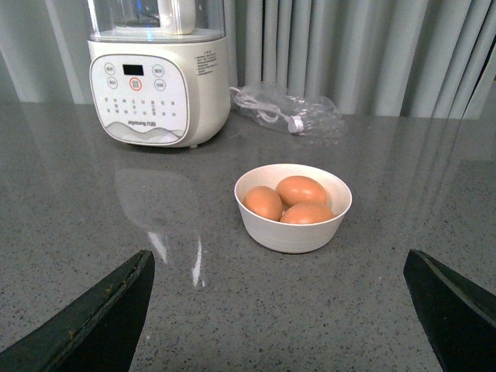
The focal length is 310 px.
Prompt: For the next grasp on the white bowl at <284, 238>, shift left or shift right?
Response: Right.

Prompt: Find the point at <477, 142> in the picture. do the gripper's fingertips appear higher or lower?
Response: Lower.

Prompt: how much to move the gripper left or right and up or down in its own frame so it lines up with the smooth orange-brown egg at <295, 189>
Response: 4.2 cm right, then 9.8 cm down.

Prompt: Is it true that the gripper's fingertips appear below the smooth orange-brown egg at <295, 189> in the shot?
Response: Yes.

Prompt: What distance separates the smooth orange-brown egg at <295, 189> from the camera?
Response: ~33.6 cm.

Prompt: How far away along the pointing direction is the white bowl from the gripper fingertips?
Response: ~14.6 cm.

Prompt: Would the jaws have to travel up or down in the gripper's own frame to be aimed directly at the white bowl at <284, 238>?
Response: Down.

